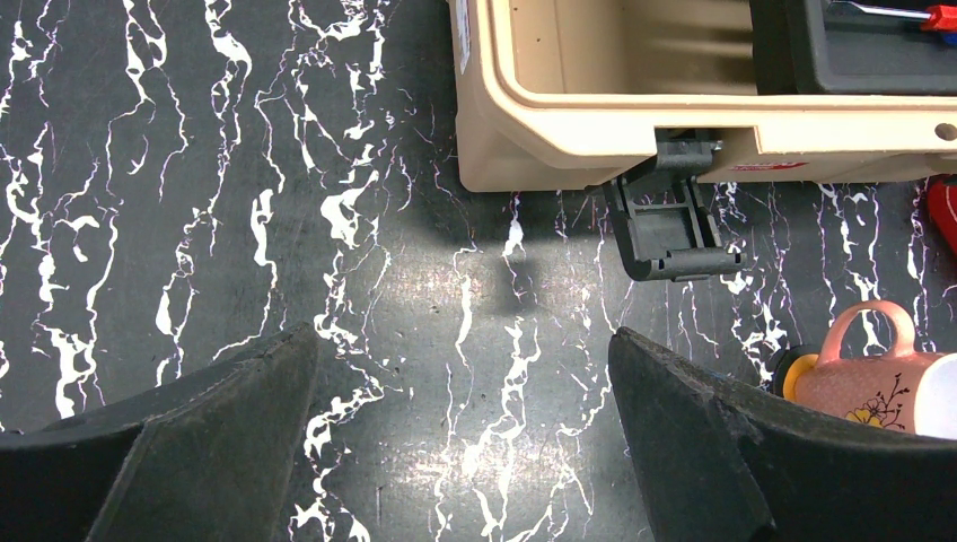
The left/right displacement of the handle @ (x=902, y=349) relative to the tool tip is 29 centimeters to the right.
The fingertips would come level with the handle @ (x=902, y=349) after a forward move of 8 centimeters.
